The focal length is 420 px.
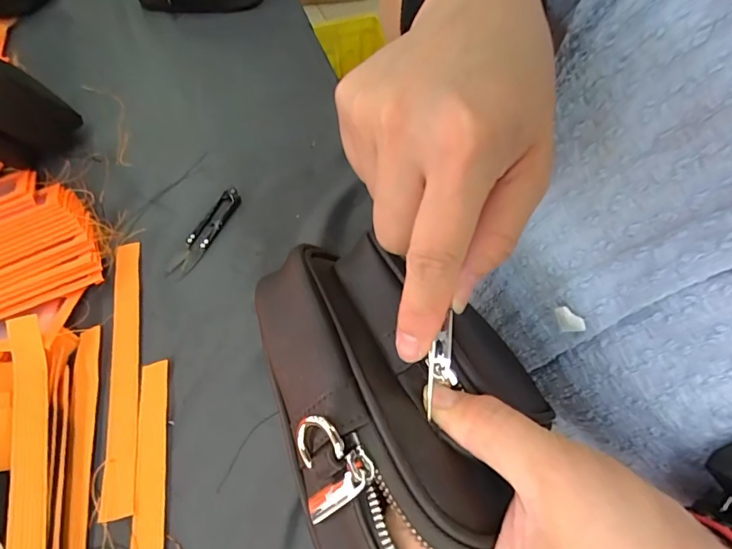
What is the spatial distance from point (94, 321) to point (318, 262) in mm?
226

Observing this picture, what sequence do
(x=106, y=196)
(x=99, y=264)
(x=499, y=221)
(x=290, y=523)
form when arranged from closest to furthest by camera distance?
(x=499, y=221)
(x=290, y=523)
(x=99, y=264)
(x=106, y=196)

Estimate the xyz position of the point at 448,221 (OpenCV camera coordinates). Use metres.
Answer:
(0.028, -0.018, 0.142)

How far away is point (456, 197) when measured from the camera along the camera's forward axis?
138 mm

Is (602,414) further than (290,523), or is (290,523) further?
(290,523)

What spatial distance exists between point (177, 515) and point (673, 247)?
32.5cm

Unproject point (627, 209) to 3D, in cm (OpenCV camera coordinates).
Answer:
(13.0, -3.2, 21.1)

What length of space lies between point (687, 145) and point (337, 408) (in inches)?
7.70

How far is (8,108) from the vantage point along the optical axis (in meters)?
0.36

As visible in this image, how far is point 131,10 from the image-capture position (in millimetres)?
561

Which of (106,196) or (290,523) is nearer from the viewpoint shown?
(290,523)

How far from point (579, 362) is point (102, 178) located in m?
0.45

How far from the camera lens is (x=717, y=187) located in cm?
18.8

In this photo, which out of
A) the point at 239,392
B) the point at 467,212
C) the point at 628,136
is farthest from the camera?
the point at 239,392

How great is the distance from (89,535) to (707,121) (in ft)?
1.36

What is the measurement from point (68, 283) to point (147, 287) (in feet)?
0.19

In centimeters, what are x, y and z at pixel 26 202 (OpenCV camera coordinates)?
(-30.7, -6.5, 38.3)

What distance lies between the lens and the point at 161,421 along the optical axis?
1.011 ft

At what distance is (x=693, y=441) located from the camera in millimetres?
186

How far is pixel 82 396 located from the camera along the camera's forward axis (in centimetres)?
31.5

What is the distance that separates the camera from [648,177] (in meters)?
0.20

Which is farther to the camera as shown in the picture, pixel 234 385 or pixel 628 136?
pixel 234 385

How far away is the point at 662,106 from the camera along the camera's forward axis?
0.20 meters
